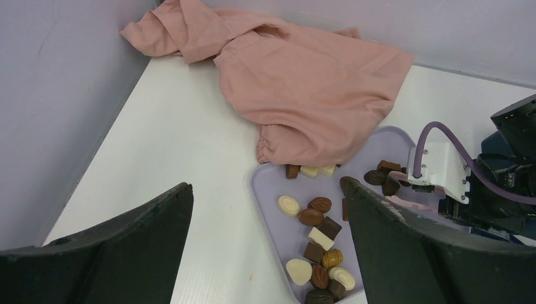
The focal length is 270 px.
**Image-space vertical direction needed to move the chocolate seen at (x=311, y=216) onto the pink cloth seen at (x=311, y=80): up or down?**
Up

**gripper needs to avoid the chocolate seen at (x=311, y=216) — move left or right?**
Left

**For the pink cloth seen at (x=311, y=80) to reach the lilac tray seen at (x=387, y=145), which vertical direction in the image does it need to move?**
Down

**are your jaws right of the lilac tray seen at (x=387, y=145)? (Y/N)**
N

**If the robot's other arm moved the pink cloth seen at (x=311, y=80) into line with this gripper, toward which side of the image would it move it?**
Left

